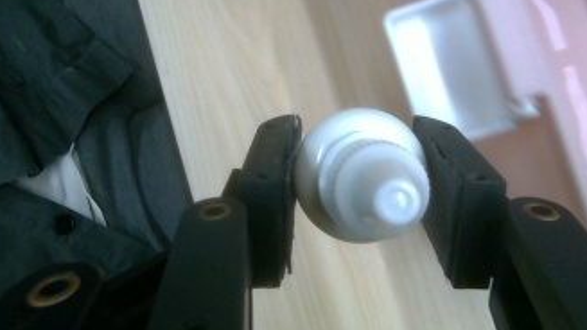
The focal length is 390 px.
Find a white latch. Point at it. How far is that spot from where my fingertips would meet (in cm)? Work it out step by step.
Where the fingertips would meet: pixel (348, 142), depth ≈ 11.2 cm
White latch: pixel (462, 58), depth ≈ 12.0 cm
Ahead = object depth - fingertip depth = 12.0 - 11.2 = 0.8 cm
Right of the fingertips ≈ 3.6 cm
Down from the fingertips ≈ -2.6 cm
Distance = √(ahead² + right² + down²) = √(0.8² + 3.6² + (-2.6)²) = 4.5 cm
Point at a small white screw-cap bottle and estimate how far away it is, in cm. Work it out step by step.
Position in the image: (345, 151)
Edges: (350, 110), (371, 241)
Apparent size = √((371 - 350)² + (241 - 110)²) = 133 px
Physical size ≈ 2.9 cm
Distance = focal length × physical size / apparent size = 390 × 2.9 / 133 = 8.5 cm
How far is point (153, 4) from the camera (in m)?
0.237
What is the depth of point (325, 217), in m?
0.081
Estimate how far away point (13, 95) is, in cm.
32.2
